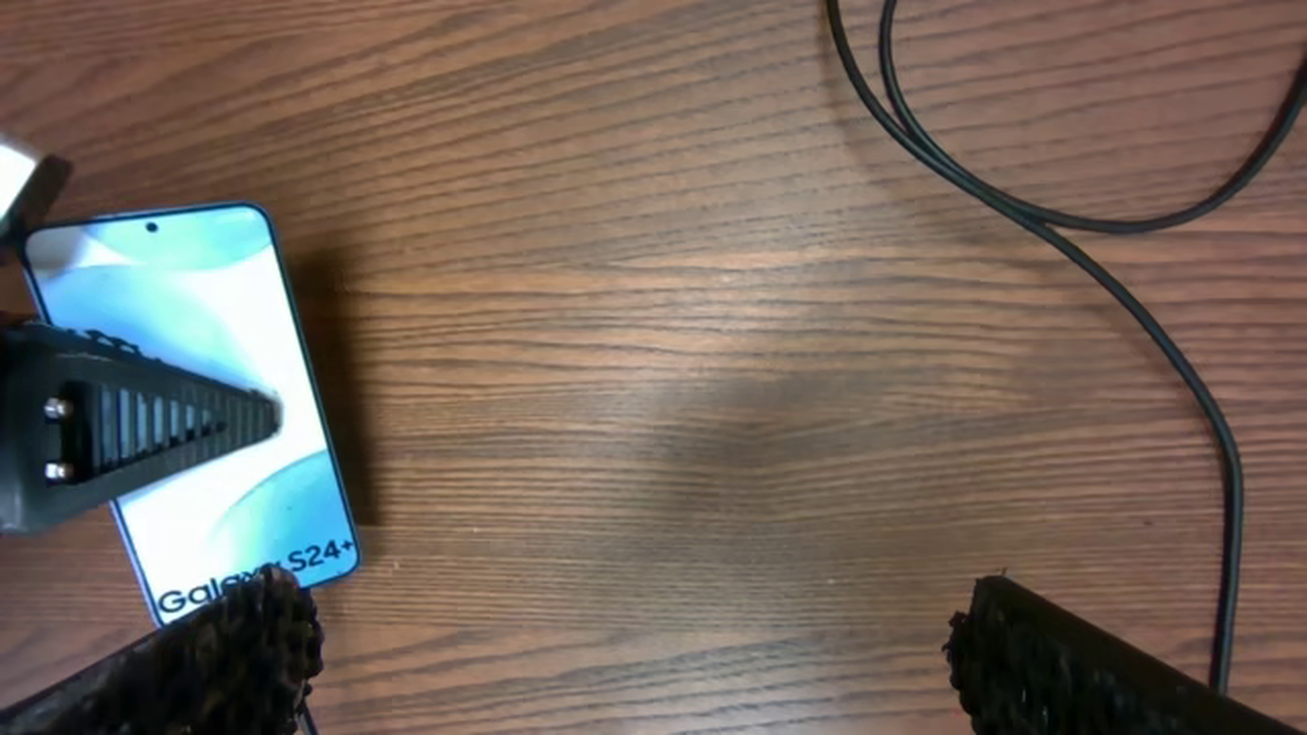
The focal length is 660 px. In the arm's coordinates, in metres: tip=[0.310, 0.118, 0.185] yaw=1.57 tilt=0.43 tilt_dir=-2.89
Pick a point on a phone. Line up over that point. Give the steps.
Phone: pixel (166, 278)
Where the gripper would land: (698, 439)
Gap right in the image ≈ -0.187 m
Gap up in the image ≈ 0.062 m
Image right, in the arm's axes = (cos(yaw), sin(yaw)) = (cos(1.57), sin(1.57)) = (0.001, 1.000)
Image up, in the arm's axes = (-sin(yaw), cos(yaw)) = (-1.000, 0.001)
Move = gap right × image right + gap up × image up = -0.187 × (0.001, 1.000) + 0.062 × (-1.000, 0.001) = (-0.062, -0.187) m
New position = tip + move = (0.310, 0.118) + (-0.062, -0.187) = (0.248, -0.069) m
Distance to move = √((-0.062)² + (-0.187)²) = 0.197 m
Lined up before moving (within 0.02 m)? 0.197 ≥ 0.02, so no
